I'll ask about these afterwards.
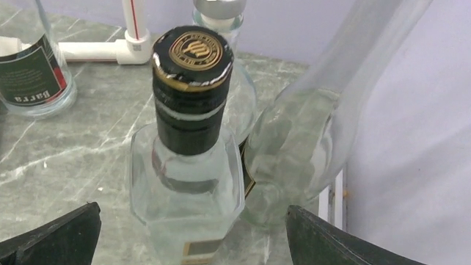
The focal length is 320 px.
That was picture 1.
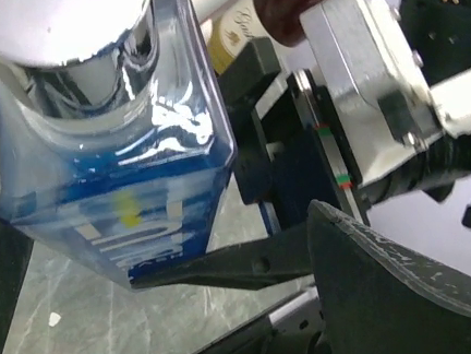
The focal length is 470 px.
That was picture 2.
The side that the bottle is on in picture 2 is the left.
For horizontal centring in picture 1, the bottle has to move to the right.
